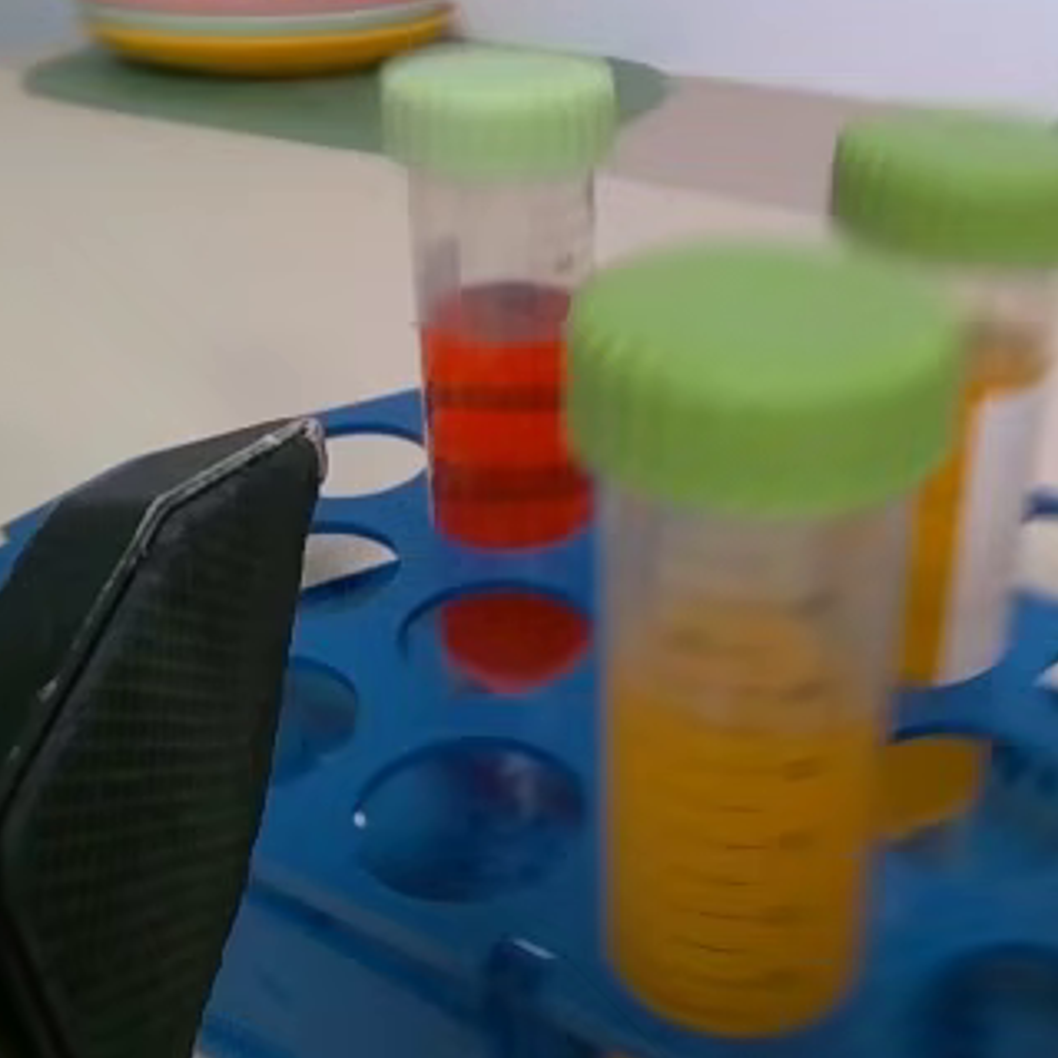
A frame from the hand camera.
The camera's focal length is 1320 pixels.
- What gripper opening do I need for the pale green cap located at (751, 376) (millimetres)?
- ~34 mm
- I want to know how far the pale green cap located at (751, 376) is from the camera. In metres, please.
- ~0.106 m
